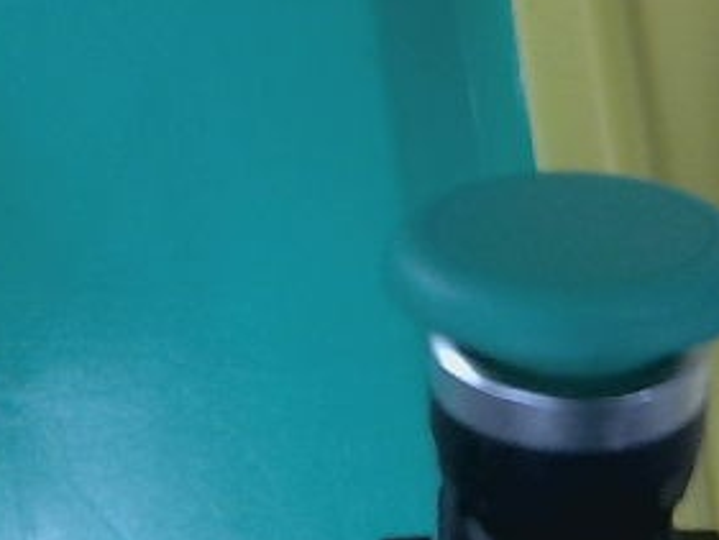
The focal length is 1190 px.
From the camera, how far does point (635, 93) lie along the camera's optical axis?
0.223m

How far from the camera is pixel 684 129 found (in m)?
0.228

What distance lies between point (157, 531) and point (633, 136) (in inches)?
4.71

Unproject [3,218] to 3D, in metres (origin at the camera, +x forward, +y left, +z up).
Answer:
(0.245, 0.071, 0.011)

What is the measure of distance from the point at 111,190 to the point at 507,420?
140mm

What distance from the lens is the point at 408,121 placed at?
23.5 centimetres

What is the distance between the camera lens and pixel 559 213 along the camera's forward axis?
0.443 feet

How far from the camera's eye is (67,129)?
0.799 feet

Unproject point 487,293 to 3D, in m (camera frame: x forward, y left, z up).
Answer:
(0.121, -0.013, -0.002)

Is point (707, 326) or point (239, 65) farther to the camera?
point (239, 65)

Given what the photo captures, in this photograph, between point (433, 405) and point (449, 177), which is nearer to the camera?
point (433, 405)

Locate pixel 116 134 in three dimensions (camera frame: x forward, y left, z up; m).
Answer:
(0.242, 0.049, 0.027)

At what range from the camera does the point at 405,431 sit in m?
0.235

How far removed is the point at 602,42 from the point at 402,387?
0.253 ft

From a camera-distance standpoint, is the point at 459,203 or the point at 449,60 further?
the point at 449,60

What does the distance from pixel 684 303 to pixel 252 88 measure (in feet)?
0.452

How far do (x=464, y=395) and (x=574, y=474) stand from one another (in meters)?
0.014

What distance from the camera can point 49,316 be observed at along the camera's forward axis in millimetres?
244

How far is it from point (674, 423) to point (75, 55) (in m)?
0.162

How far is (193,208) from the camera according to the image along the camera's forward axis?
240mm

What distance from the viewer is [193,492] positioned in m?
0.240
